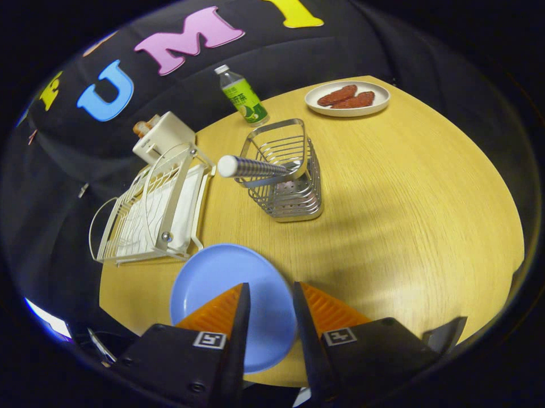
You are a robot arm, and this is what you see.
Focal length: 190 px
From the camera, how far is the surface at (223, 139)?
~0.481m.
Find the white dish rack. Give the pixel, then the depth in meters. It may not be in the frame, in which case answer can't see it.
(152, 209), 0.421m
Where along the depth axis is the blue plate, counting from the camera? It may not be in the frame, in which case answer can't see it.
~0.220m.
